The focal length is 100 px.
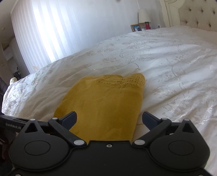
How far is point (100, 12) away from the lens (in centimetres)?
120.8

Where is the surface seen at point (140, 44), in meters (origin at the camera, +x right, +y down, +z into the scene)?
(0.178, -0.243, 0.522)

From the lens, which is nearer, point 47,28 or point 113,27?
point 47,28

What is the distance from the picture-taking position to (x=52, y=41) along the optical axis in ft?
3.89

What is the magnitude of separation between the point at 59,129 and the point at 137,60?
37.2 centimetres

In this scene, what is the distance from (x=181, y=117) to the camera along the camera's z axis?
0.16 metres

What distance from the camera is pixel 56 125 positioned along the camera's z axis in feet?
0.25

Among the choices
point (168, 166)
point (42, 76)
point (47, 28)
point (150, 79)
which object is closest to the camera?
point (168, 166)

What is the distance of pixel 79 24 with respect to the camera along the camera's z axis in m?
1.20

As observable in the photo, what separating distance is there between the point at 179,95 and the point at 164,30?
86.8 cm

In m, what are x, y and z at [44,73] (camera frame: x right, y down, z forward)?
(-0.431, -0.102, 0.594)

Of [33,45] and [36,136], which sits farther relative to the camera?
[33,45]

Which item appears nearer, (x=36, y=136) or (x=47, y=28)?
(x=36, y=136)

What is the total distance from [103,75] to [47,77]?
388 millimetres

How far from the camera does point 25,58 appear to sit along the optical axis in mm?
1447

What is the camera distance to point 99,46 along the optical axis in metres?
0.69

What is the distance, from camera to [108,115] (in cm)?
19.6

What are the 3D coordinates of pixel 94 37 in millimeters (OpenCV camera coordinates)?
(-204, -737, 1358)

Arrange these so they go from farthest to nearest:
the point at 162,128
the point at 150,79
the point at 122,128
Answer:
the point at 150,79
the point at 122,128
the point at 162,128

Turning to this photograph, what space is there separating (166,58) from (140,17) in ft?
4.54

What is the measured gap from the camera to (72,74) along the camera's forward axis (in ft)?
1.50

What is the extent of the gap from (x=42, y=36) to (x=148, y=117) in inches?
62.98

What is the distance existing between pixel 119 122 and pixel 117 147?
4.98 inches
